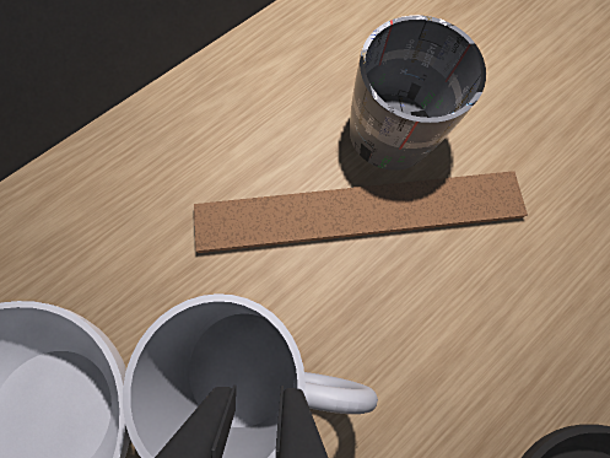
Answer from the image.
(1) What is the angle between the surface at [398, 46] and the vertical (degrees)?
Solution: 2 degrees
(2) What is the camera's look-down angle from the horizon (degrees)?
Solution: 75 degrees
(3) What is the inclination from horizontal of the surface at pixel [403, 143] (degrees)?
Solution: 87 degrees
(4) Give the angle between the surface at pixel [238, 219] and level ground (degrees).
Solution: 0 degrees
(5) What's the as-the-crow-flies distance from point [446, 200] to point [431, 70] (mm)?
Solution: 88 mm
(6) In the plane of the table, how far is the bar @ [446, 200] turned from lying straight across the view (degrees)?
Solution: 7 degrees
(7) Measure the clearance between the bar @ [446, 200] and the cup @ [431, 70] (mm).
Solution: 12 mm
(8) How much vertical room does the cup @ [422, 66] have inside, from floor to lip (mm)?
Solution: 69 mm
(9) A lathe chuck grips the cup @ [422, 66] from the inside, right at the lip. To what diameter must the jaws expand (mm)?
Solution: 66 mm
